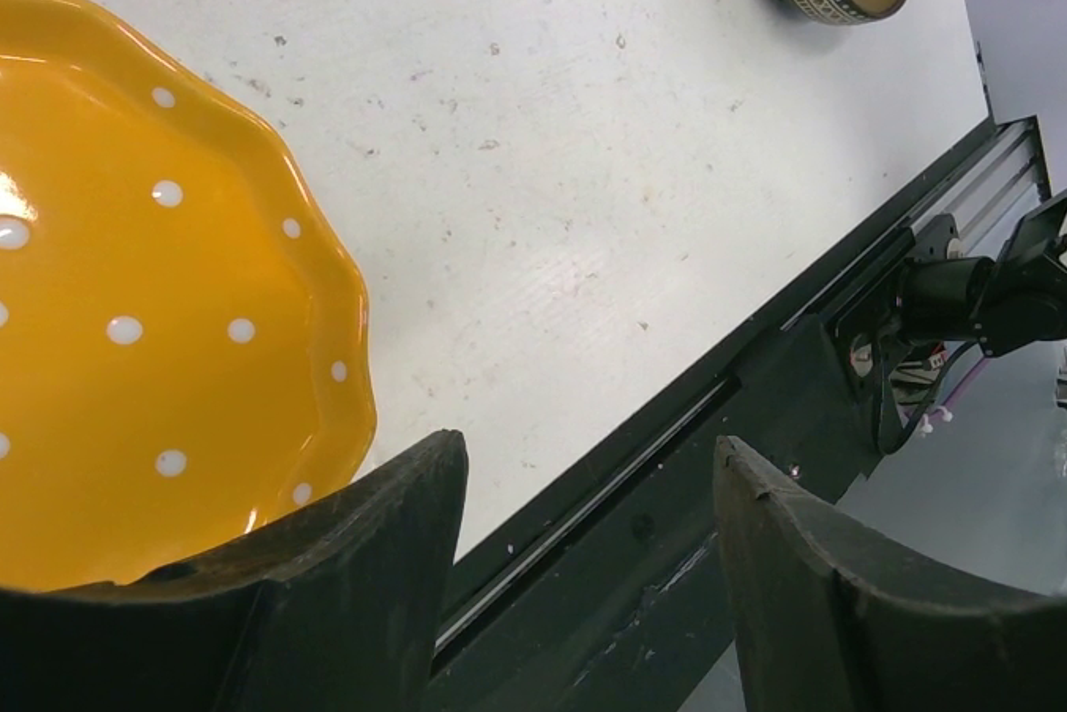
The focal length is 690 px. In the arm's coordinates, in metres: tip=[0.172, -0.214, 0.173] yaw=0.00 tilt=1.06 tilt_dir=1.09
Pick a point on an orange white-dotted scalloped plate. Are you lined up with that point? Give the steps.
Orange white-dotted scalloped plate: at (161, 400)
Where the gripper would land if it went straight down: (344, 408)
Gap right in the picture ≈ -0.068 m
Gap up in the picture ≈ 0.007 m
Picture right, in the arm's axes = (cos(yaw), sin(yaw)) = (cos(0.00), sin(0.00)) = (1.000, 0.000)
Picture up, in the arm's axes = (-sin(yaw), cos(yaw)) = (0.000, 1.000)
Move = gap right × picture right + gap up × picture up = -0.068 × (1.000, 0.000) + 0.007 × (0.000, 1.000) = (-0.068, 0.007) m
Target = tip + move = (0.172, -0.214) + (-0.068, 0.007) = (0.104, -0.207) m
Distance to move = √((-0.068)² + 0.007²) = 0.068 m
Lined up (within 0.02 m)? 0.068 ≥ 0.02, so no
